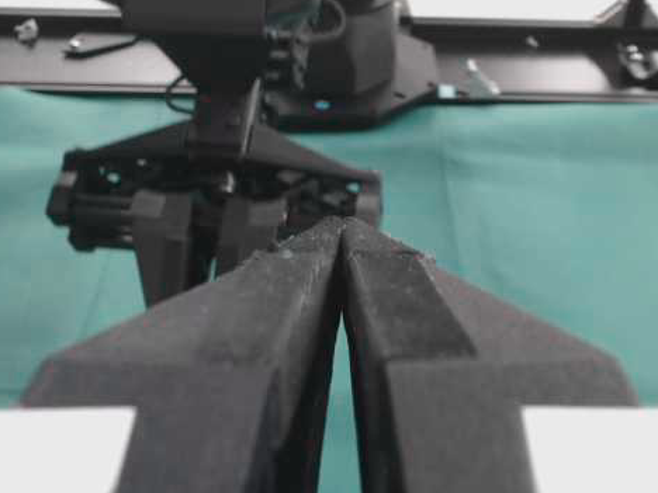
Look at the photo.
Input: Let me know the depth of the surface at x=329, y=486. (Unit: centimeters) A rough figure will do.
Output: Roughly 43 centimeters from the viewpoint.
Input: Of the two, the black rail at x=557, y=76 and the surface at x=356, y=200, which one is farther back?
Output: It's the black rail at x=557, y=76.
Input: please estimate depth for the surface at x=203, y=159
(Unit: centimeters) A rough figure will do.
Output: Close to 35 centimeters.
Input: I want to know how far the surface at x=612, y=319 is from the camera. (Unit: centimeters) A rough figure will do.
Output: I'd say 52 centimeters.
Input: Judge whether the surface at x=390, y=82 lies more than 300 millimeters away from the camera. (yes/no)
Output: Yes
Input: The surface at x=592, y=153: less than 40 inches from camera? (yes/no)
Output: Yes
